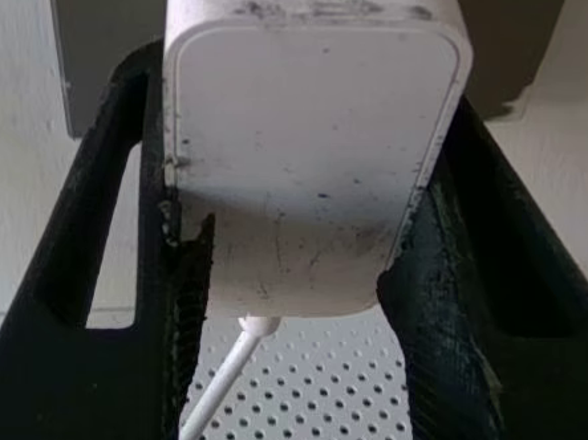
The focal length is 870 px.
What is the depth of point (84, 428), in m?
0.07
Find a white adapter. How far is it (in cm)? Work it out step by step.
Pixel: (317, 53)
Opposite edges: (165, 43), (467, 43)
Size in the image = 467 - 165 = 302 px
Physical size ≈ 2.9 cm
Depth = focal length · physical size / size in the image = 870 · 2.9 / 302 = 8.4 cm
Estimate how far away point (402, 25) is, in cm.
8.1
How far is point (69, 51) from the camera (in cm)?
14.7
